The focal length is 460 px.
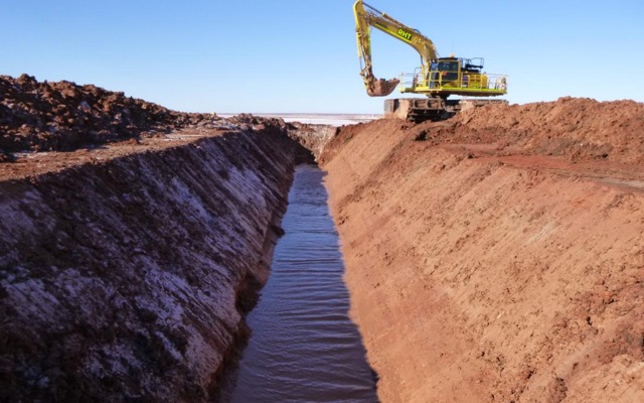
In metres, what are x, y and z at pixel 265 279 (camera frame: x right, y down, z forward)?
(-1.82, 2.49, 14.77)

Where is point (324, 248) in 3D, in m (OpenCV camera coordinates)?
(0.10, 1.84, 18.20)

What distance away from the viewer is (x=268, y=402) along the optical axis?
345 inches

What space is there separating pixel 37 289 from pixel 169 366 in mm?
2312

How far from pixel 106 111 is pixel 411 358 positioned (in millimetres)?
20774

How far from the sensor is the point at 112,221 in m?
9.59

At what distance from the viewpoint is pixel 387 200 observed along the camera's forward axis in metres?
18.1

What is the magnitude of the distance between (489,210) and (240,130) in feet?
80.7

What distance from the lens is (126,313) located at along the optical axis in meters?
7.64

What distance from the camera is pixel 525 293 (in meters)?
7.86

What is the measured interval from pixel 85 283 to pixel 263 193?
16.2 m

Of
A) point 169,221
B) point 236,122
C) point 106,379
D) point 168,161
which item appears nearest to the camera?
point 106,379

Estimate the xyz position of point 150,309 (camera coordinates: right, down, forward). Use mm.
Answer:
(-3028, 1909, 8156)

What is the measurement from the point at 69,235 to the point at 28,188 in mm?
1221

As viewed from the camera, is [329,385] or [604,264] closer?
[604,264]

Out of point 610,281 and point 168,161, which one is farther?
point 168,161

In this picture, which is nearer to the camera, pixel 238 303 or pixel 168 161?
pixel 238 303

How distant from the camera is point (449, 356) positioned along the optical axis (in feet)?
27.2

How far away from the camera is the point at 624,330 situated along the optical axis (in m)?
5.70

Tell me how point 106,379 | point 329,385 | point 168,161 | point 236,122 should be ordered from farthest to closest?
point 236,122 > point 168,161 > point 329,385 > point 106,379

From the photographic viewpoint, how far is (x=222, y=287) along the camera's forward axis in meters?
11.4

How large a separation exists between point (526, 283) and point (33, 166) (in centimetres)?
1067

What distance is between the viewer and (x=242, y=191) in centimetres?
2023
